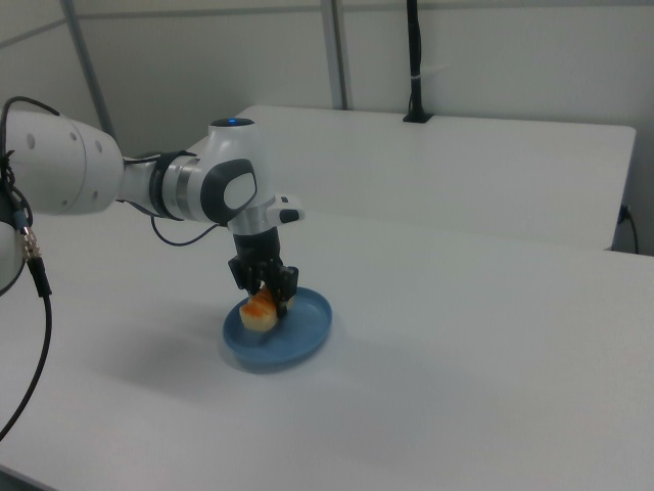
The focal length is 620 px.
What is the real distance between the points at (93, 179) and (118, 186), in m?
0.041
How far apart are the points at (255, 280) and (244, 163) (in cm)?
24.8
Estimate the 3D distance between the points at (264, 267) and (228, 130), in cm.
25.1
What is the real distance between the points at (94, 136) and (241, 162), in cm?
26.4
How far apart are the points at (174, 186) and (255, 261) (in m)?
0.203
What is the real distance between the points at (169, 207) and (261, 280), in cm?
23.5
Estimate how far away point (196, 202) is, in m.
0.873
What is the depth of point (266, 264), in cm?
104.6
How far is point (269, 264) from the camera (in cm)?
104.2
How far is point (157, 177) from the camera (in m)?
0.904
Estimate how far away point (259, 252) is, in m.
1.017
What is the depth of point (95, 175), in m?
0.678
